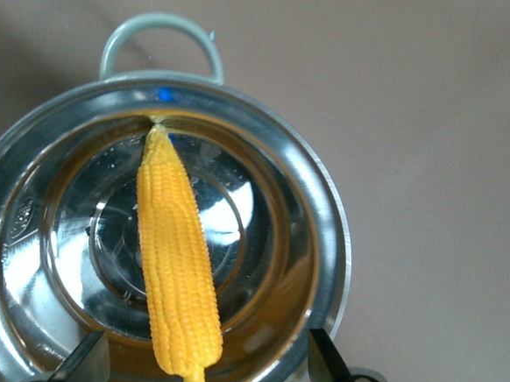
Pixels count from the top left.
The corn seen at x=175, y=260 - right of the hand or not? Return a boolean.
False

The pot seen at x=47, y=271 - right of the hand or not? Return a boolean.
False

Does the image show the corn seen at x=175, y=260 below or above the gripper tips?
In the image, the corn seen at x=175, y=260 is above the gripper tips.

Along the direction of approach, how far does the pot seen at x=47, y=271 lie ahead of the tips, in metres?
0.106m ahead.

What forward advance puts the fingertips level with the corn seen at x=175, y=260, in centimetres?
Around 6.6cm forward.

